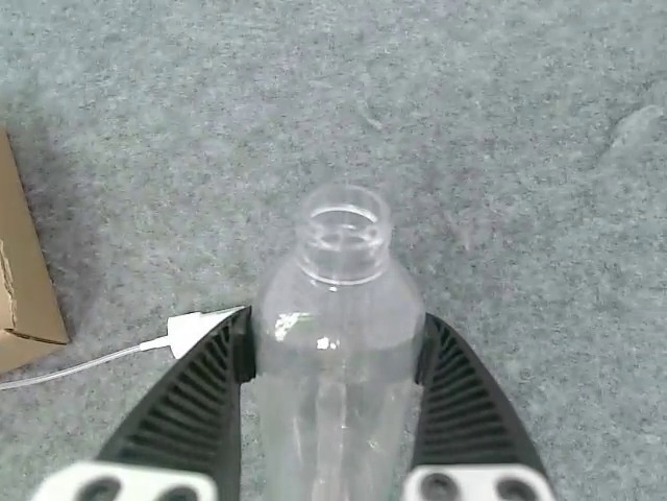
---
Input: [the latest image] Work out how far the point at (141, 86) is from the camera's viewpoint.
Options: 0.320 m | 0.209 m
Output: 0.320 m
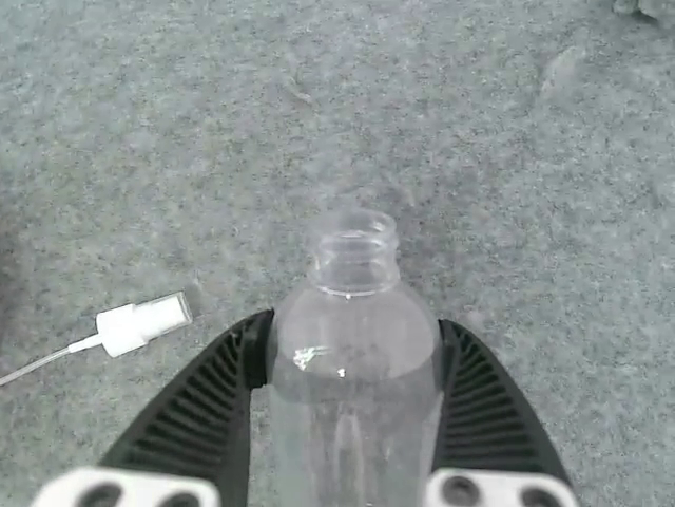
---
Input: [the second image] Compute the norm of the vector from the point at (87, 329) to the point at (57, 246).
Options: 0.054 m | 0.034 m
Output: 0.054 m
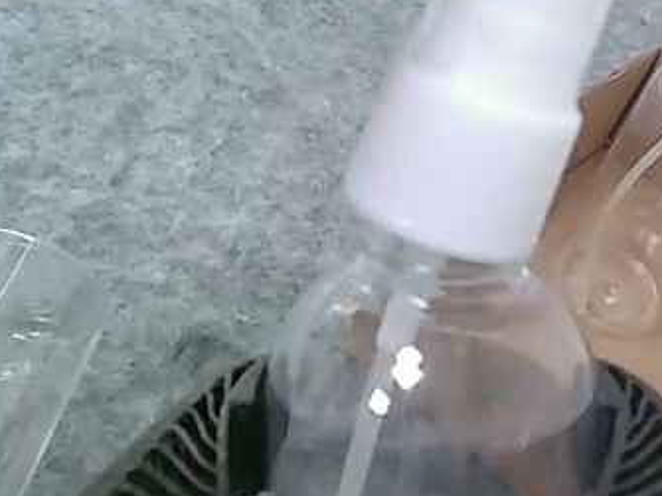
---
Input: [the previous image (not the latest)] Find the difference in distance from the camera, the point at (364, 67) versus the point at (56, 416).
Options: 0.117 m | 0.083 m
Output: 0.083 m
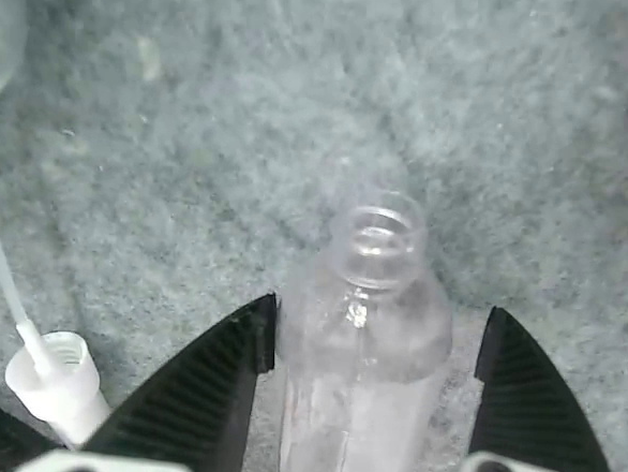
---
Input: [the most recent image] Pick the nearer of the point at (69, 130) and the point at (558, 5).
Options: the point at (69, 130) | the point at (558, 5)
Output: the point at (558, 5)
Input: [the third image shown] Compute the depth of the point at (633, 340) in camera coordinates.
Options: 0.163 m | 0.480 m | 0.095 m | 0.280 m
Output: 0.280 m
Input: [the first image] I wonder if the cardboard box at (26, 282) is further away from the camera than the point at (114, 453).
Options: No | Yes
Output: Yes
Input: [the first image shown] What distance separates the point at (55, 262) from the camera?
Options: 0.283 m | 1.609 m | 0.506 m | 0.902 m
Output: 0.283 m
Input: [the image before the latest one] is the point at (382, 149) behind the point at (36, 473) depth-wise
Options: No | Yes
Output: No
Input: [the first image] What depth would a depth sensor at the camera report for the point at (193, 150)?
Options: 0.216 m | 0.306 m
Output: 0.306 m
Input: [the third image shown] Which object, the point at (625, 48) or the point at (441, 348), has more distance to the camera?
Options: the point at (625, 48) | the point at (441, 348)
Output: the point at (625, 48)
